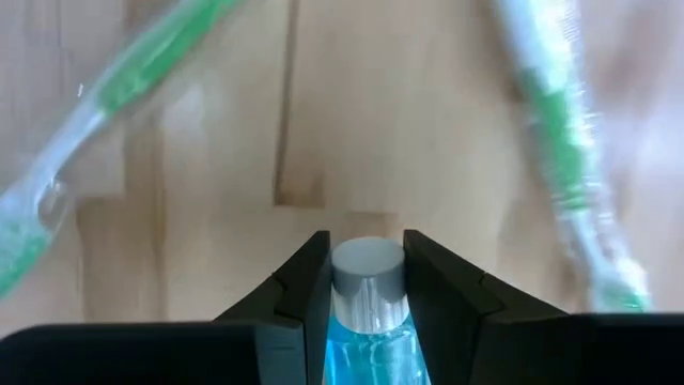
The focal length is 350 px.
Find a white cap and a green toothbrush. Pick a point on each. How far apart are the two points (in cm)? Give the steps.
White cap: at (369, 292), depth: about 9.6 cm
Green toothbrush: at (148, 59), depth: about 9.5 cm
Difference in the image plane: about 8.8 cm
Depth difference = 9.6 - 9.5 = 0.1 cm
Straight-line distance = sqrt(difference in the image plane^2 + depth difference^2) = sqrt(8.8^2 + 0.1^2) = 8.8 cm
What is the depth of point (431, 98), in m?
0.118
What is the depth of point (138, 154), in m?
0.102
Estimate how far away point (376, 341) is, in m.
0.107
